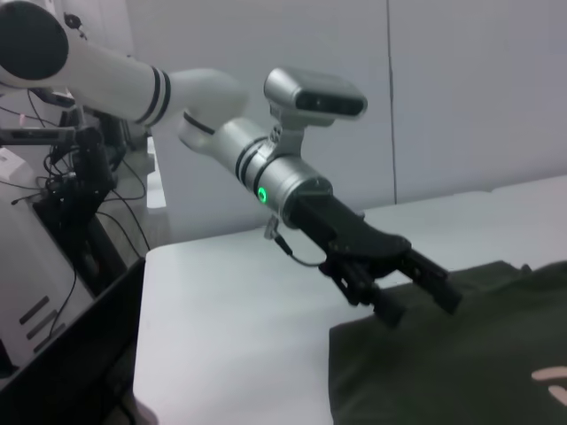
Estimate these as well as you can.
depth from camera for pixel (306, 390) Around 48.4 centimeters
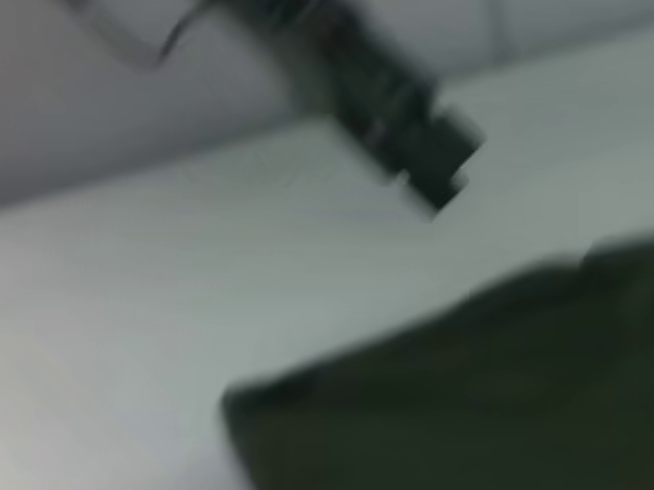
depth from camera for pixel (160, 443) Around 54.9 centimeters
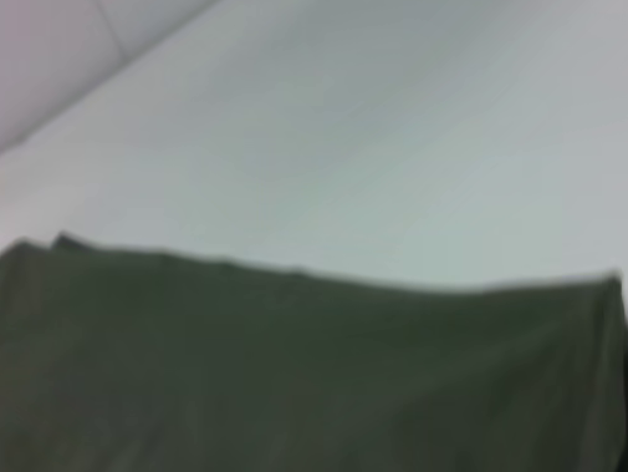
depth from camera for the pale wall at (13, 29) Around 99.4 centimeters
